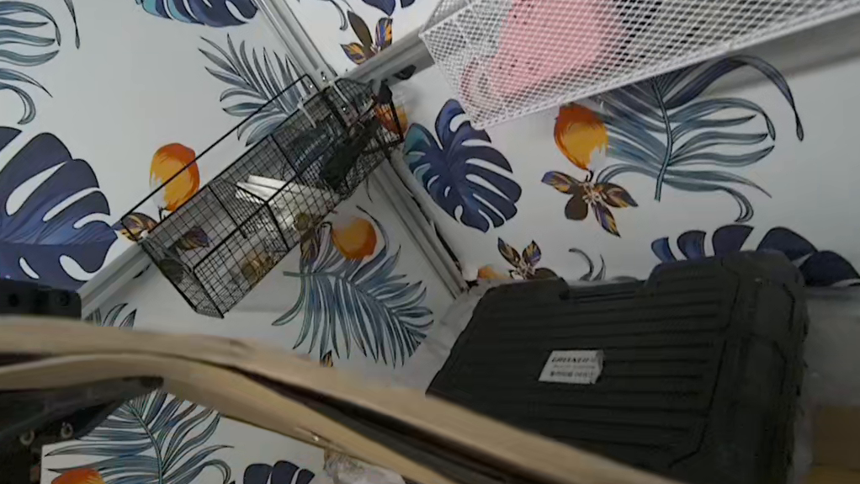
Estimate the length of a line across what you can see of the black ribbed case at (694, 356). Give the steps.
True span ≈ 36.1 cm
Edges: (493, 287), (804, 394)
Span in the image = √((804 - 493)² + (394 - 287)²) = 329 px
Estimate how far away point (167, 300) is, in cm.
77.9
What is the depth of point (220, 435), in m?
0.82
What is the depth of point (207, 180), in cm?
81.0
